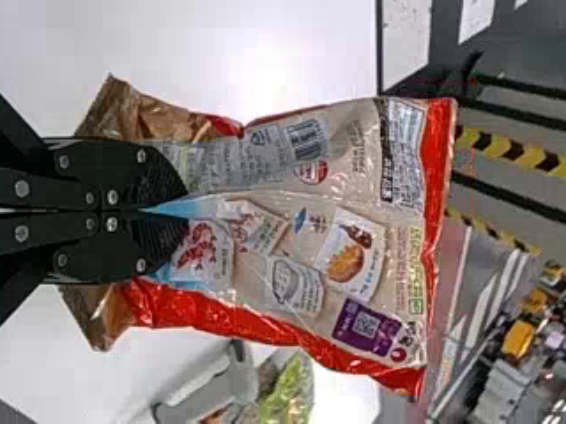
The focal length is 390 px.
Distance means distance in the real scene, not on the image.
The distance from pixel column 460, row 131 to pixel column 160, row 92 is 2.35 m.
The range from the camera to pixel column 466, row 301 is 5.12 m.
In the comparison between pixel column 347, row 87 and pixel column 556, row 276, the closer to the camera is pixel column 347, row 87.
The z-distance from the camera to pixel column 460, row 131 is 2.34 m.
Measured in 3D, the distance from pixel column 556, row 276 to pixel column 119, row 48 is 11.43 m.
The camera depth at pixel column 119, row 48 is 0.33 m.
